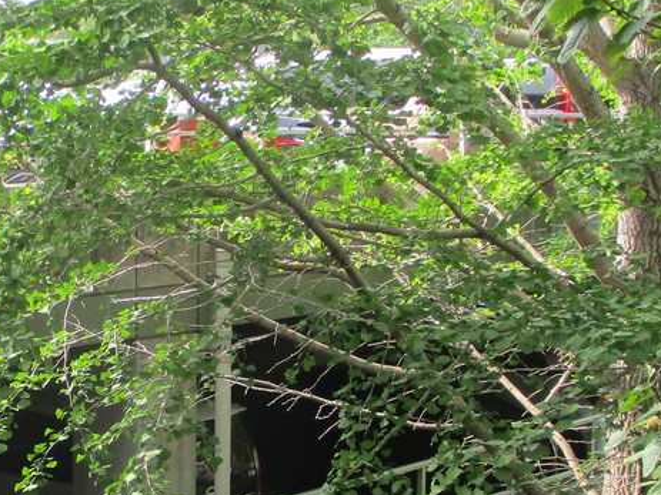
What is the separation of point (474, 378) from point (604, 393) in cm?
136

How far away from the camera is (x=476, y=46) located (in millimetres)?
8755

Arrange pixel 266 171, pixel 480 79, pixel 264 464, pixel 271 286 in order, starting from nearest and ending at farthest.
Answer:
pixel 266 171 → pixel 480 79 → pixel 271 286 → pixel 264 464

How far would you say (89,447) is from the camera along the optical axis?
7.16m

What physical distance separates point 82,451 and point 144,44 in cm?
257

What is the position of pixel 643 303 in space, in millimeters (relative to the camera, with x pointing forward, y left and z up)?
(6763, -1446, -267)

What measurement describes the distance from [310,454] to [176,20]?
42.6 feet

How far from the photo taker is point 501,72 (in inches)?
321

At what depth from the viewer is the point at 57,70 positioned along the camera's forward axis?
5.70 meters

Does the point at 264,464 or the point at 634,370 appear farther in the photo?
the point at 264,464

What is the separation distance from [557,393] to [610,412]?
1.32 m

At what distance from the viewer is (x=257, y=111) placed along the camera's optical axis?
661cm

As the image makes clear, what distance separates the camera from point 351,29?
27.7 ft

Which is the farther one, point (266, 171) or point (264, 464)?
point (264, 464)

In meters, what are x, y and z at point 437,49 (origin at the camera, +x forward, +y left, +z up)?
(6.61, -0.49, 0.93)

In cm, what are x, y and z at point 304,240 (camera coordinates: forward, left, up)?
(847, 17, 4)

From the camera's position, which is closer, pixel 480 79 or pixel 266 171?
pixel 266 171

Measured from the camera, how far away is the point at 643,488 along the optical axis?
8.45 m

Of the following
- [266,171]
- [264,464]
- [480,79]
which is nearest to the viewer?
[266,171]

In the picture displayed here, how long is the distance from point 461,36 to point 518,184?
5.08 feet

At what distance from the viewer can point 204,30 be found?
6280 millimetres

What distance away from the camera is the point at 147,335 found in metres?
9.75

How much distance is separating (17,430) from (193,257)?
4650mm
